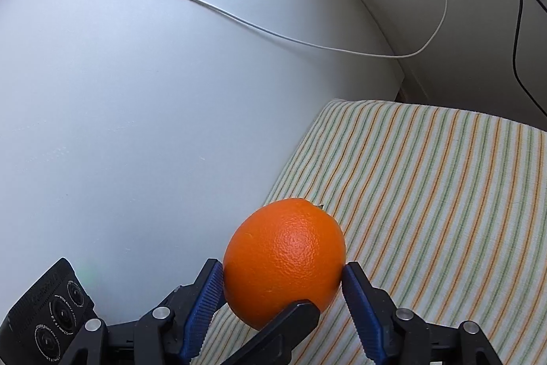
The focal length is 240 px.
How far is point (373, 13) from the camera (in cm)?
26.2
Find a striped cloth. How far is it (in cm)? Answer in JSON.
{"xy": [461, 213], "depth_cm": 11.9}
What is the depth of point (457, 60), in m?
0.24
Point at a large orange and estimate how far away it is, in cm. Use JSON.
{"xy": [285, 254], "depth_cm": 10.2}
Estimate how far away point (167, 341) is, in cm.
6.3
